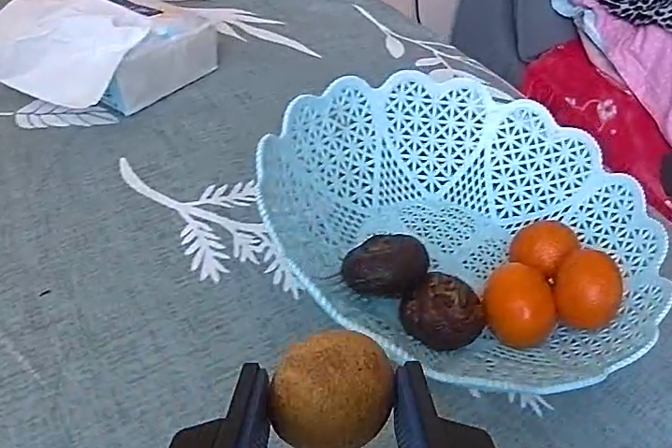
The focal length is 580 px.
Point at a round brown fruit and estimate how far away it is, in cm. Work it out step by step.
Pixel: (332, 390)
Edge pixels: (270, 393), (392, 393)
Apparent span = 392 - 270 = 122 px
Actual span ≈ 2.5 cm
Depth = focal length * actual span / apparent span = 580 * 2.5 / 122 = 11.9 cm
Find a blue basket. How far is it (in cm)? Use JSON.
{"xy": [436, 166], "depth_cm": 35.2}
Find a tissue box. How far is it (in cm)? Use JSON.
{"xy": [138, 54], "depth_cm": 34.1}
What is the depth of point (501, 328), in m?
0.263
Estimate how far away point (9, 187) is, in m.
0.299
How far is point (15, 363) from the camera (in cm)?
22.8
